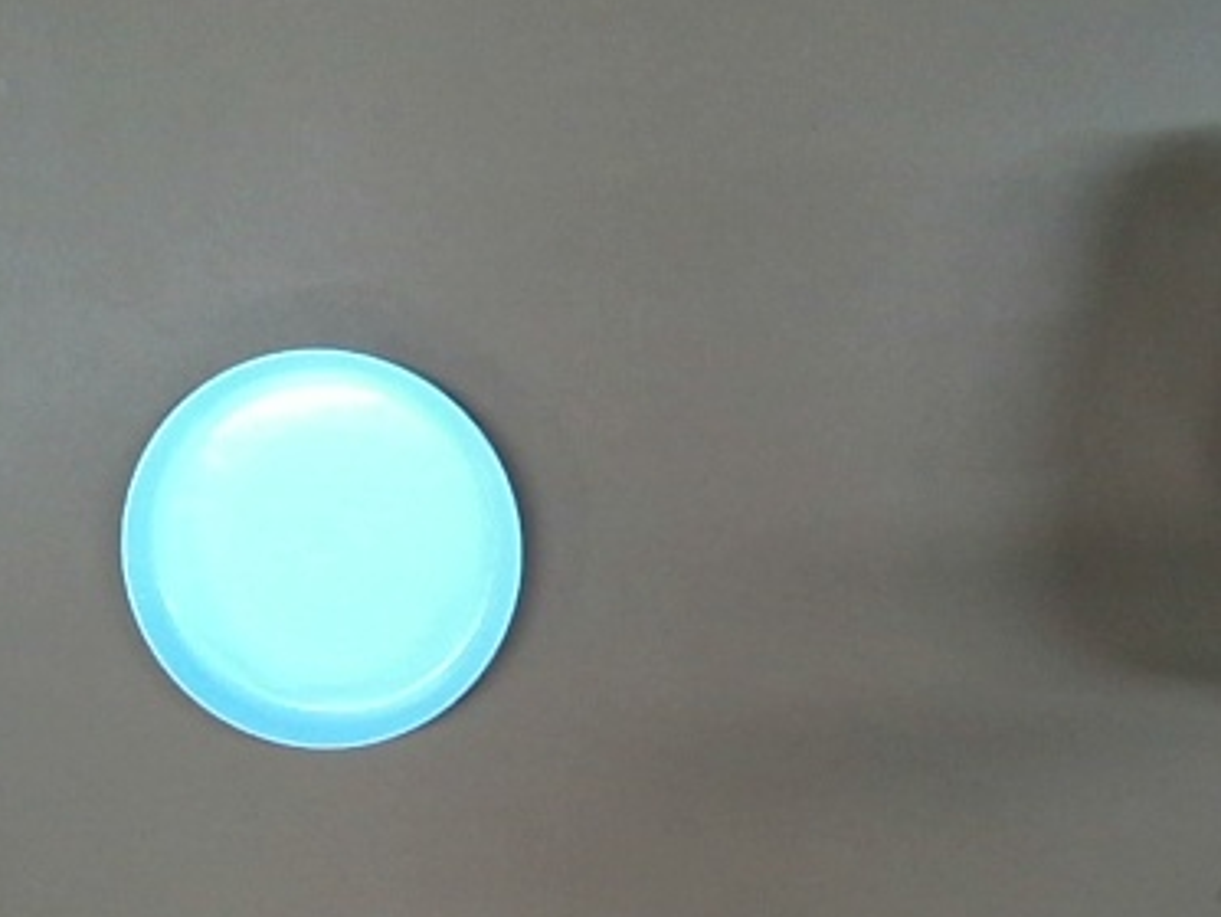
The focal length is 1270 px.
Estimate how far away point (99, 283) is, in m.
0.585
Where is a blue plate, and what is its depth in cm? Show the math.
Pixel: (325, 551)
Endpoints: (122, 550), (518, 550)
Size in pixels = 518 - 122 = 396 px
Real size ≈ 18.6 cm
Distance from the camera = focal length × real size / size in pixels = 1270 × 18.6 / 396 = 59.7 cm
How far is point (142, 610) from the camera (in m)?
0.593
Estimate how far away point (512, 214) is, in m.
0.580
